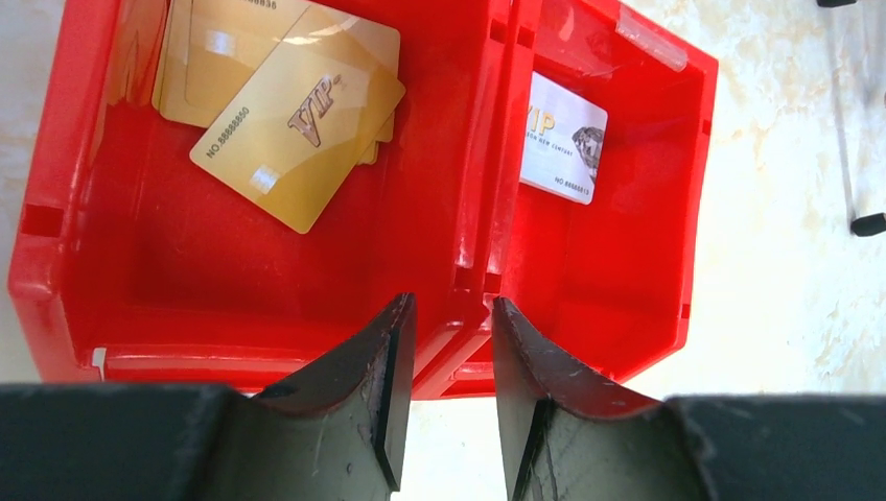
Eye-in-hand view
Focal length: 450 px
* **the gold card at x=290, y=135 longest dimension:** 3.3 inches
